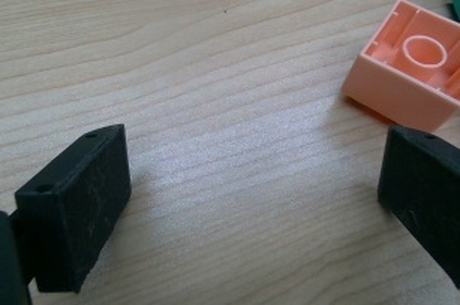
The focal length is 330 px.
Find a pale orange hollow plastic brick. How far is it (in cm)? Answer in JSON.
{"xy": [414, 74], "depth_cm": 9.9}
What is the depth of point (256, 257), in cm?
9.3
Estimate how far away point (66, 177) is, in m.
0.062
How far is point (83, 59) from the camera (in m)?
0.128
